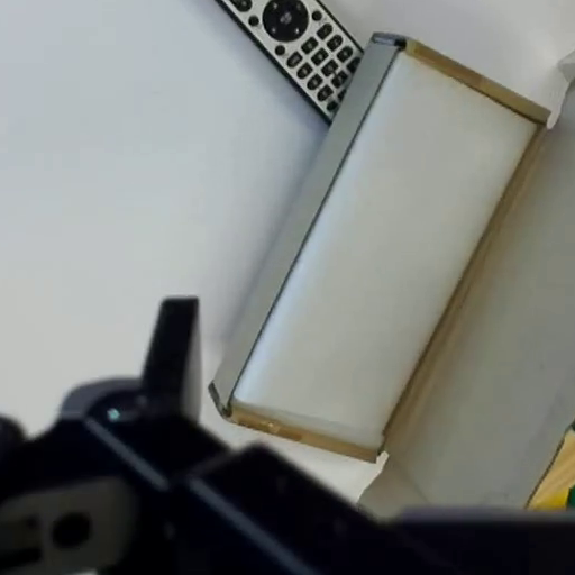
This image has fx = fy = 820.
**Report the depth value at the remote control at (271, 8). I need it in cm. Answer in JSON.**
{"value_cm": 53.8}

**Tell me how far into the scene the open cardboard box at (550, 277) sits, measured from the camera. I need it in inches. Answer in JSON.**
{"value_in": 19.7}

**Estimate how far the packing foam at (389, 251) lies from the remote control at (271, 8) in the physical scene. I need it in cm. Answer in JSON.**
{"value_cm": 17.6}

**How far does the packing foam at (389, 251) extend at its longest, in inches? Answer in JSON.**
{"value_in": 9.7}

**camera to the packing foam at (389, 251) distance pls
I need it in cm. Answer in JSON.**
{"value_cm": 53.6}

